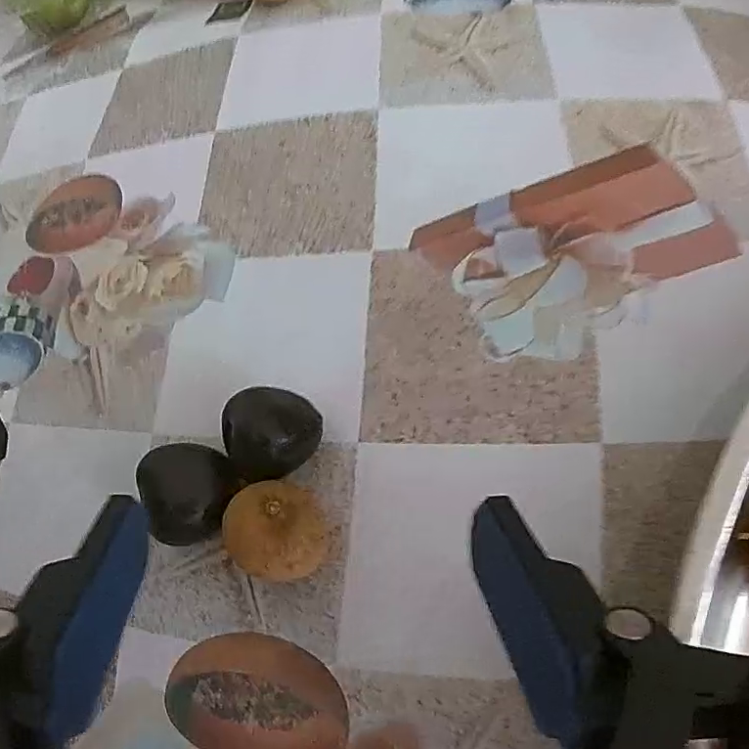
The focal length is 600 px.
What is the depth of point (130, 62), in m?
0.27
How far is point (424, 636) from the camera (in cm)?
13.7
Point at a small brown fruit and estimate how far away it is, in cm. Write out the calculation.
Position in the image: (271, 528)
Endpoints: (222, 531), (327, 531)
Size in the image = 327 - 222 = 105 px
Physical size ≈ 2.6 cm
Depth = focal length * physical size / size in the image = 600 * 2.6 / 105 = 14.9 cm
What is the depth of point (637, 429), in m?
0.14
